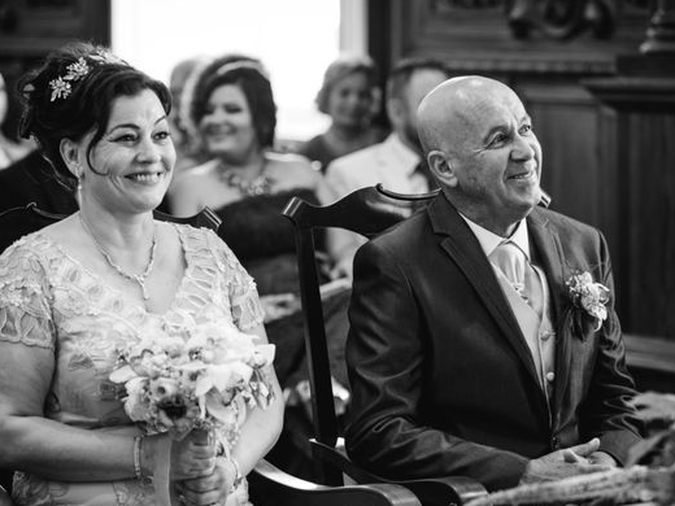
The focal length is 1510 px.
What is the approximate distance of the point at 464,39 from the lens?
748cm

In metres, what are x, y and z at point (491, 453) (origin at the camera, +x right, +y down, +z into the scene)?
(0.29, 0.38, 2.85)

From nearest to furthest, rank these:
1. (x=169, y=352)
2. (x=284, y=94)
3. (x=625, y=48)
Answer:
(x=169, y=352)
(x=625, y=48)
(x=284, y=94)

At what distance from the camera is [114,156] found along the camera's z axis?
9.61 feet

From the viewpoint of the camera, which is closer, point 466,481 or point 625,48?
point 466,481

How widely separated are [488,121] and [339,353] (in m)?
1.38

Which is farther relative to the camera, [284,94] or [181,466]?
[284,94]

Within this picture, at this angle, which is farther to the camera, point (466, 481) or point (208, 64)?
point (208, 64)

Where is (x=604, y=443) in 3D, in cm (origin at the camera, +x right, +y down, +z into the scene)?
(53, 38, 300)

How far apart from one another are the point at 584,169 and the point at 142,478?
14.1 feet

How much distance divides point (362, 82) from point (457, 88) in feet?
13.4

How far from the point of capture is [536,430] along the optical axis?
2974 mm

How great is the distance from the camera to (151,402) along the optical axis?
2.60 meters

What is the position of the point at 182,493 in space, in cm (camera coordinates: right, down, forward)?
(-29, 44, 278)

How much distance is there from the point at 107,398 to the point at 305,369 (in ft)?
5.31

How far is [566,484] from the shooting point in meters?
2.15

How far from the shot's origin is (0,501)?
277 cm

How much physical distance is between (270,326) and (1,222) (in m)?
1.53

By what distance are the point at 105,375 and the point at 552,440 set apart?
882 mm

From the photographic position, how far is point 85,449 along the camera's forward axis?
2.78 metres

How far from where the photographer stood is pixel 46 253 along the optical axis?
2939 mm

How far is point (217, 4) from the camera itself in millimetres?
9629

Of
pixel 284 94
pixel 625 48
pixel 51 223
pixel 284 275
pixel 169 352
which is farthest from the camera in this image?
pixel 284 94
